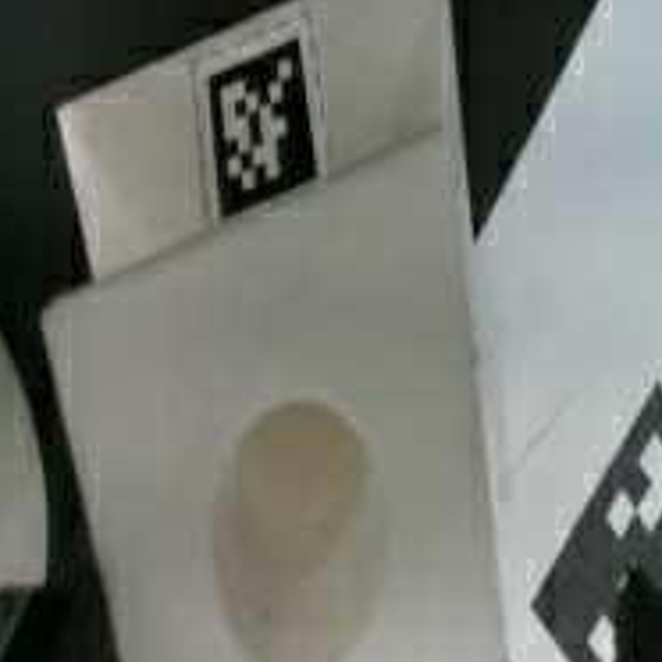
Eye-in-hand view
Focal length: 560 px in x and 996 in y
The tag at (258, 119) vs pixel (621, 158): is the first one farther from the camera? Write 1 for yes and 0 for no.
0

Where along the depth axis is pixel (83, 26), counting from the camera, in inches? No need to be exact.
roughly 5 in

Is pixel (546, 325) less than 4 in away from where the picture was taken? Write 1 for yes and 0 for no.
0

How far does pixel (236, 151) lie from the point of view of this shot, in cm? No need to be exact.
roughly 12 cm

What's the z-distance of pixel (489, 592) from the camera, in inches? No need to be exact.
roughly 3 in

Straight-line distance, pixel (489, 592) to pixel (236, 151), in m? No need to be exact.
roughly 0.07 m

